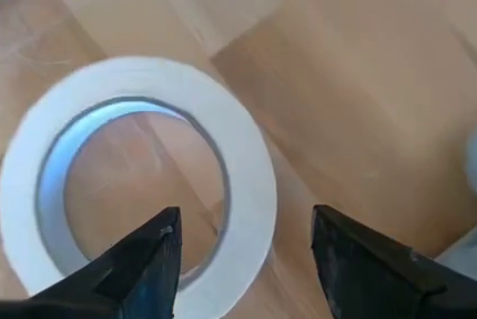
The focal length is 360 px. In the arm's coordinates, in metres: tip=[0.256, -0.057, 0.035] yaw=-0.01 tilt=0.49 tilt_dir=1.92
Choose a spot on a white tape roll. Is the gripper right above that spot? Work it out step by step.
White tape roll: at (136, 188)
Going straight down, the gripper lands at: (259, 215)
Error right in the picture ≈ -0.057 m
Error up in the picture ≈ 0.010 m
Picture right, in the arm's axes = (cos(yaw), sin(yaw)) = (cos(-0.01), sin(-0.01)) = (1.000, -0.010)
Picture up, in the arm's axes = (-sin(yaw), cos(yaw)) = (0.010, 1.000)
Move = error right × picture right + error up × picture up = -0.057 × (1.000, -0.010) + 0.010 × (0.010, 1.000) = (-0.057, 0.011) m
New position = tip + move = (0.256, -0.057) + (-0.057, 0.011) = (0.199, -0.046) m
Distance to move = √((-0.057)² + 0.011²) = 0.058 m
Lined up (within 0.02 m)? 0.058 ≥ 0.02, so no
